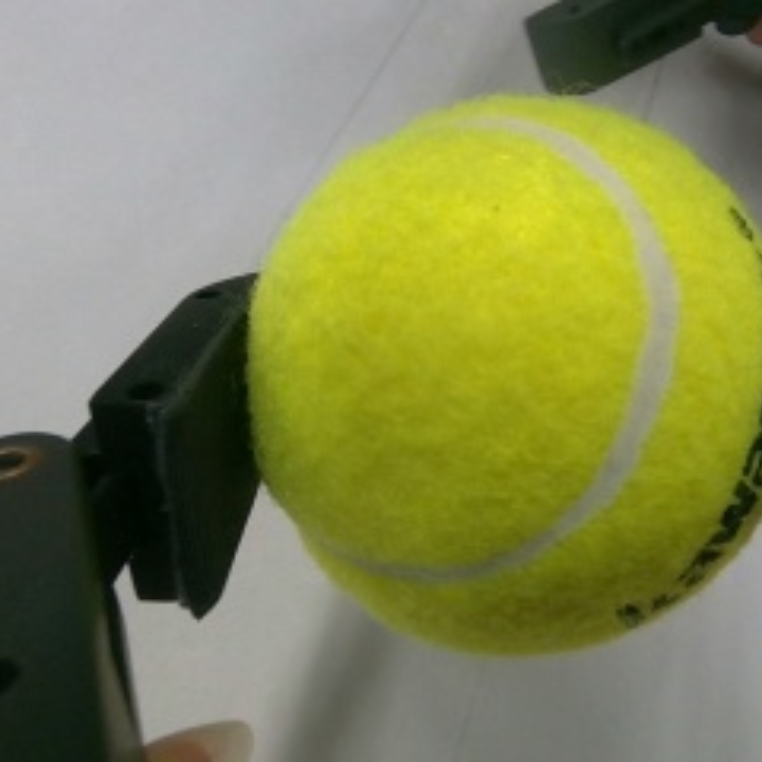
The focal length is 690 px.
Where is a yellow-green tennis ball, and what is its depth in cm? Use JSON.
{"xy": [528, 373], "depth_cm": 6.7}
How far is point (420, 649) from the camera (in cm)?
14.8
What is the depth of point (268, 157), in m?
0.211
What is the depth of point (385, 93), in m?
0.234
